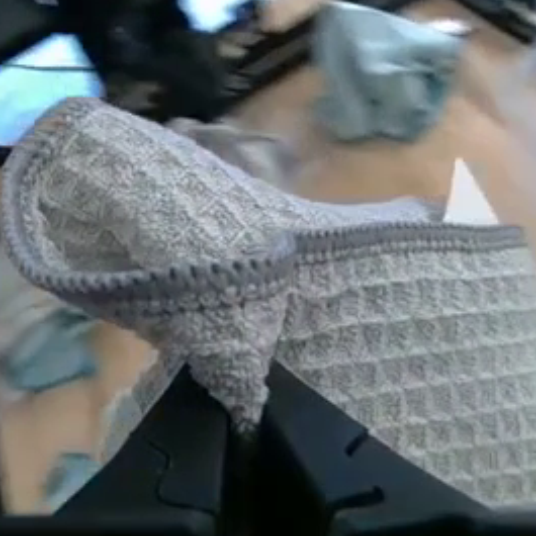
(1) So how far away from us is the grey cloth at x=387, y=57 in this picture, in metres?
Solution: 0.706 m.
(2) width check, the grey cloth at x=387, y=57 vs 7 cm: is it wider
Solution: Yes.
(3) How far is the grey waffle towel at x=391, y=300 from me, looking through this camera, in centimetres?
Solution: 13.2 cm.
